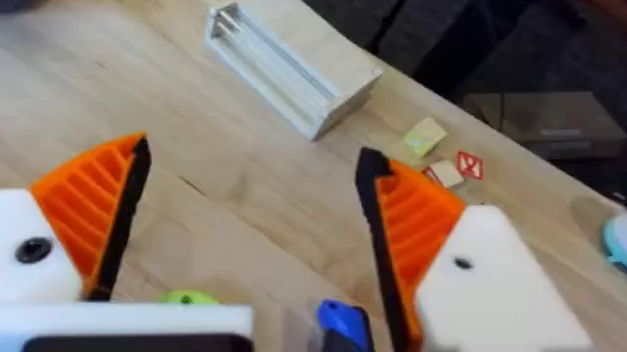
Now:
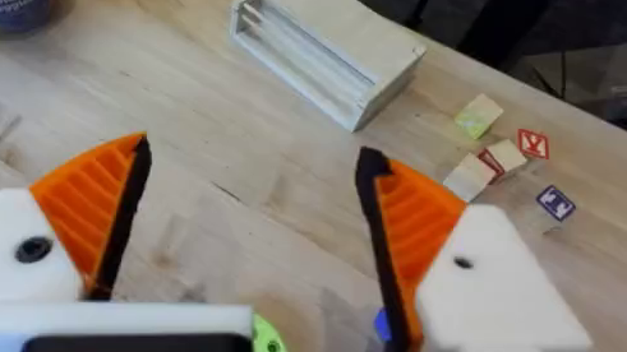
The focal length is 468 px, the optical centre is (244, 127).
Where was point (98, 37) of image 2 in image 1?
[77, 27]
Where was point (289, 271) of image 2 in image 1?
[244, 262]
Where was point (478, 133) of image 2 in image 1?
[423, 151]
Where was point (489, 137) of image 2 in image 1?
[432, 156]
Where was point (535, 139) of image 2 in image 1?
[472, 161]
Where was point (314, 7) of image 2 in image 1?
[286, 21]
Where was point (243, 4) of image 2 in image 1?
[219, 12]
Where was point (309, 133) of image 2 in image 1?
[272, 137]
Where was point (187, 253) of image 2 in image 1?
[149, 238]
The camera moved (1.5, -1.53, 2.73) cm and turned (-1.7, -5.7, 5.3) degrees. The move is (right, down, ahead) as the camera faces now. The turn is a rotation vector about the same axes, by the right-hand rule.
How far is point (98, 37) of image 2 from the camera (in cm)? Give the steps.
Match in image 1: (77, 27)
Lens distortion: small
Without the rotation = (77, 27) rotated by (1.7, 5.7, -5.3) degrees = (118, 29)
Shift in x = 118 - 98 = 20 px
Pixels from centre = 118 - 244 = -126 px
Depth = (focal length * move right - pixels from centre * move ahead) / shift = (468 * 1.5 - (-126) * 2.73) / 20 = (702 - (-343.98)) / 20 = 1045.98 / 20 = 52.3 cm
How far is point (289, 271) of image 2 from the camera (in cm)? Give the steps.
Match in image 1: (244, 262)
Lens distortion: small
Without the rotation = (244, 262) rotated by (1.7, 5.7, -5.3) degrees = (302, 245)
Shift in y = 245 - 271 = -26 px
Pixels from centre = 245 - 127 = 118 px
Depth = (focal length * move down - pixels from centre * move ahead) / shift = (468 * (-1.53) - 118 * 2.73) / (-26) = (-716.04 - 322.14) / (-26) = -1038.18 / (-26) = 39.9 cm
